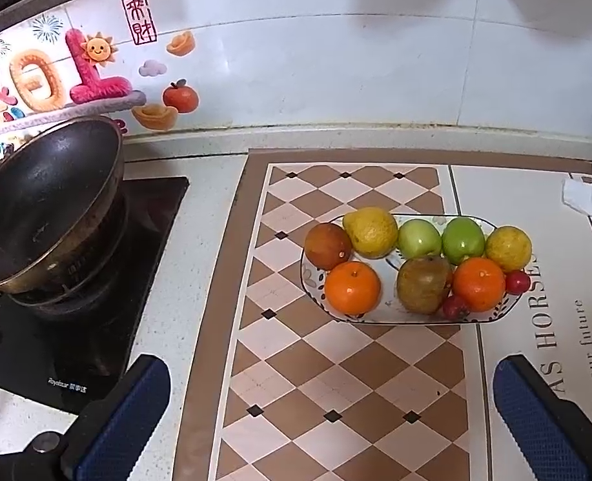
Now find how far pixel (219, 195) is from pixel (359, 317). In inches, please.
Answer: It comes to 11.8 in.
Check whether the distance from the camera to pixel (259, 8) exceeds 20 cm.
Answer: yes
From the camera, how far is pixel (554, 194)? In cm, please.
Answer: Maybe 53.0 cm.
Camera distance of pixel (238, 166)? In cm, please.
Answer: Close to 64.3 cm.
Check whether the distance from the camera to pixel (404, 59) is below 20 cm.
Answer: no
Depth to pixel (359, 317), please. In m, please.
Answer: The camera is 0.431 m from pixel (359, 317).
